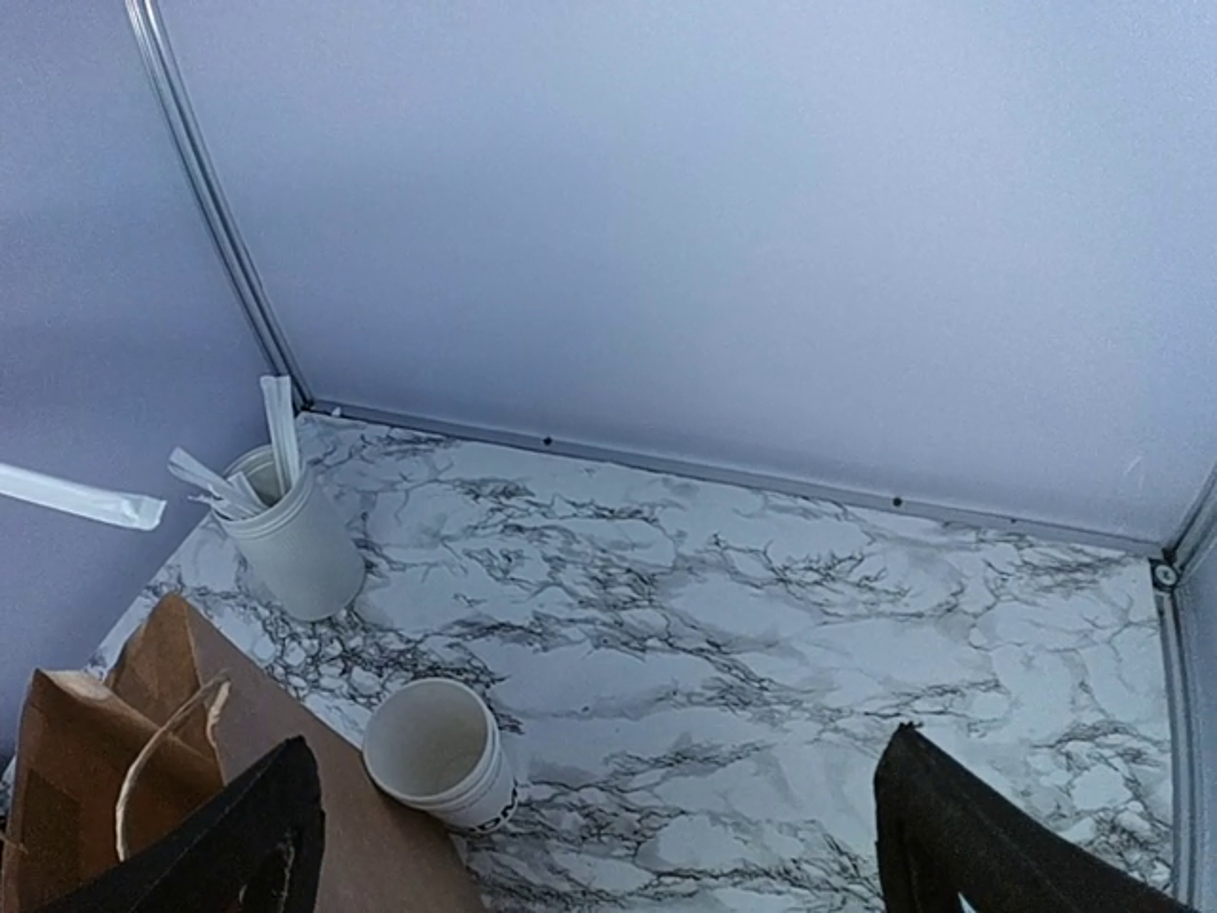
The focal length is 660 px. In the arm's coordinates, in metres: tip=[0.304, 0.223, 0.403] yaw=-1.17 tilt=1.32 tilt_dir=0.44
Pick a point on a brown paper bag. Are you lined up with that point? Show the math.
Brown paper bag: at (390, 856)
Where the gripper would land, going straight down: below the image
Gap right in the image ≈ -0.148 m
Gap up in the image ≈ 0.048 m
Image right, in the arm's axes = (cos(yaw), sin(yaw)) = (cos(-1.17), sin(-1.17)) = (0.390, -0.921)
Image up, in the arm's axes = (-sin(yaw), cos(yaw)) = (0.921, 0.390)
Move = gap right × image right + gap up × image up = -0.148 × (0.390, -0.921) + 0.048 × (0.921, 0.390) = (-0.014, 0.155) m
Goal = tip + move = (0.304, 0.223) + (-0.014, 0.155) = (0.290, 0.378) m
Length of the move = √((-0.014)² + 0.155²) = 0.156 m
Lined up (within 0.02 m)? 0.156 ≥ 0.02, so no
